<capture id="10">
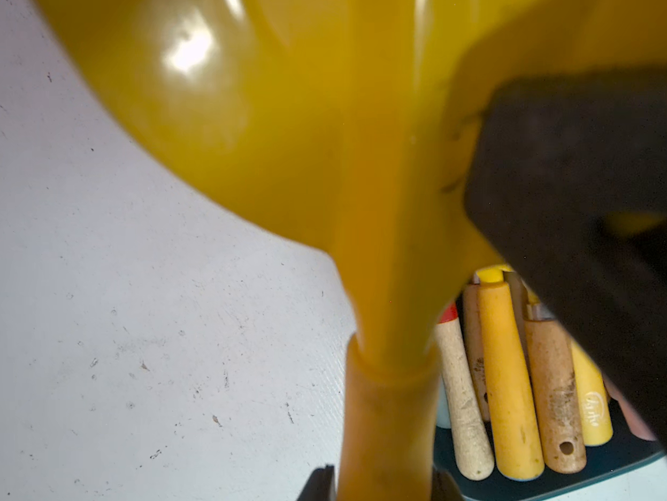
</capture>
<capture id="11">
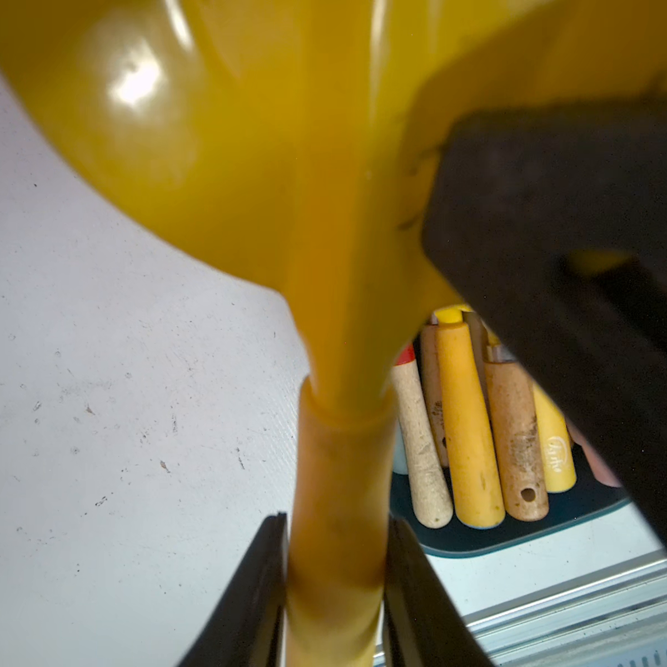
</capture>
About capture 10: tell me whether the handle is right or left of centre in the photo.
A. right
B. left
A.
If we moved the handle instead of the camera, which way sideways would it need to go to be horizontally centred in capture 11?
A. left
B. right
A.
